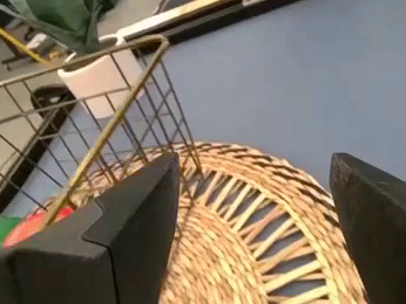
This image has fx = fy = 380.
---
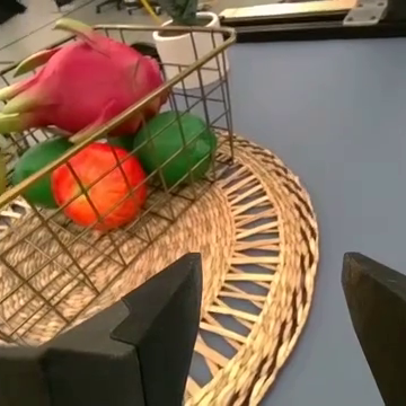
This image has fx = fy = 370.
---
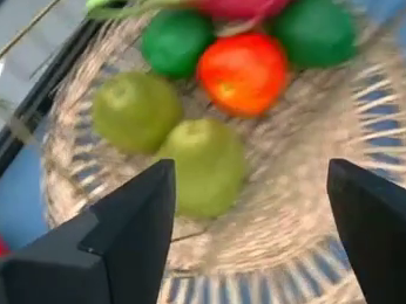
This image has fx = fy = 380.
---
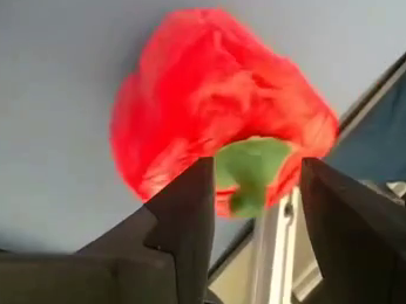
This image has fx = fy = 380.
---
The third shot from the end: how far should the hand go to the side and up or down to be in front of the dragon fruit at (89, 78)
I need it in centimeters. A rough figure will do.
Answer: left by 13; up by 5
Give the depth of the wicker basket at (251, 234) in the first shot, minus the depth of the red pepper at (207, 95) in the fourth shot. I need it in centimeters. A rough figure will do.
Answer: 15
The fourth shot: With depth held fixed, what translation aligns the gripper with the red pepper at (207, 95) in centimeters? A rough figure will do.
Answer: left by 1; up by 2
